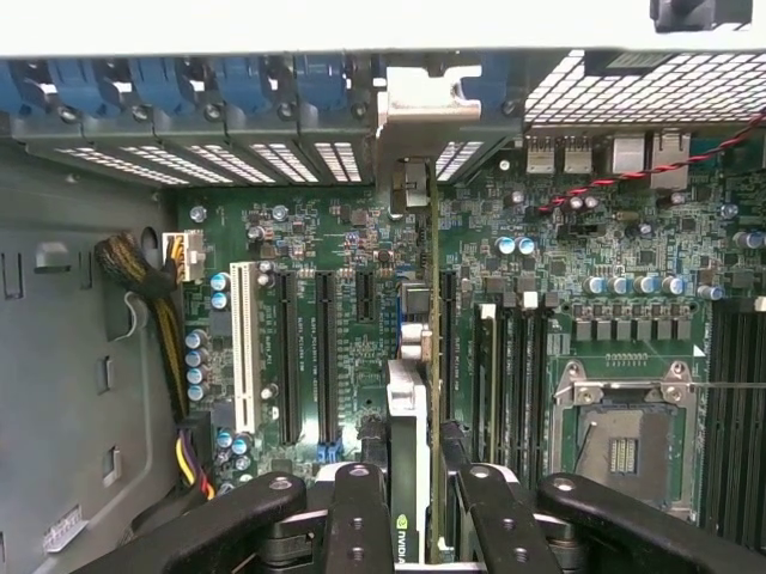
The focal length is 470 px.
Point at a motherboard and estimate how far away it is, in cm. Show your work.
Pixel: (576, 305)
Opposite edges: (186, 330), (714, 332)
Size in the image = √((714 − 186)² + (332 − 330)²) = 528 px
Actual size ≈ 27.5 cm
Depth = focal length × actual size ÷ size in the image = 470 × 27.5 ÷ 528 = 24.5 cm
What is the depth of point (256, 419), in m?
0.238
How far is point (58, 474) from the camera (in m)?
0.160
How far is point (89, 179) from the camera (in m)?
0.177
